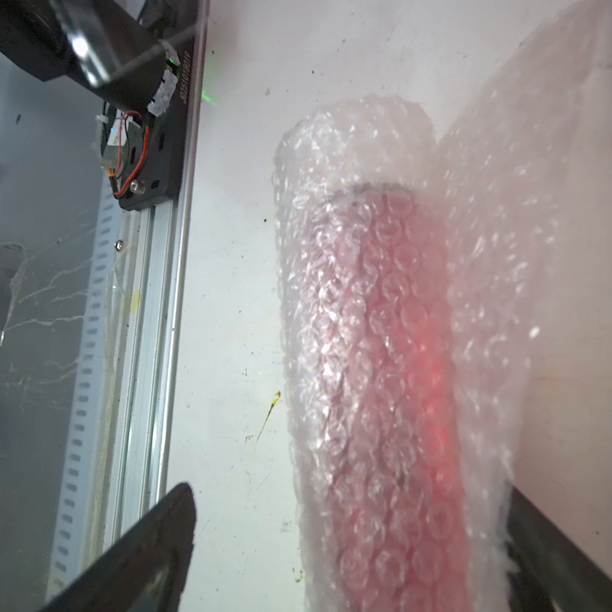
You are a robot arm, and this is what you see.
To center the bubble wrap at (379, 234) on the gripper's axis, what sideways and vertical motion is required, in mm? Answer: right: 10 millimeters; up: 55 millimeters
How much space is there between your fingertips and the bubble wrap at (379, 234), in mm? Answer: 79 millimeters
